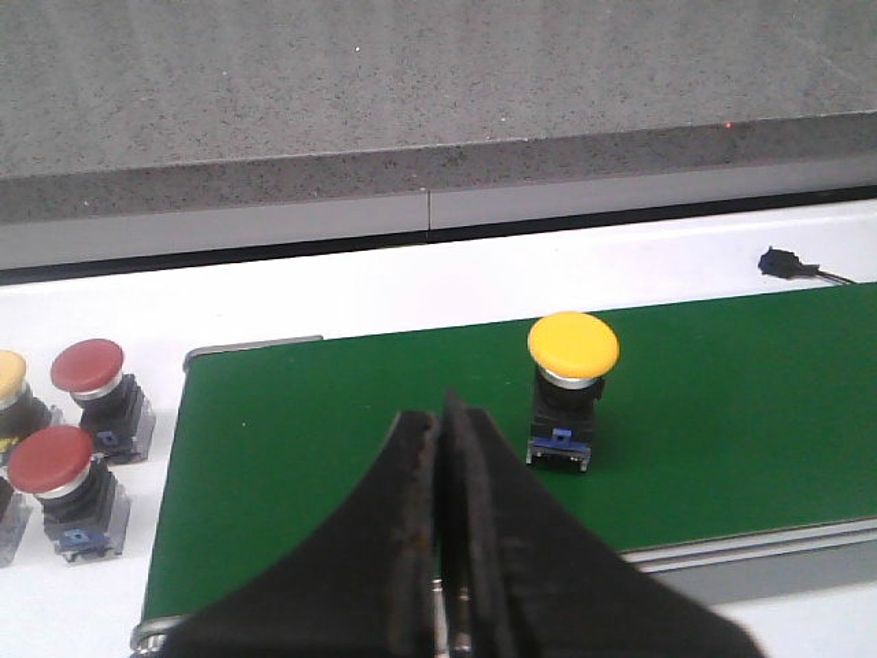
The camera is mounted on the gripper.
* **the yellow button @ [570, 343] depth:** 30.0 cm.
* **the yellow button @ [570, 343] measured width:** 4.0 cm.
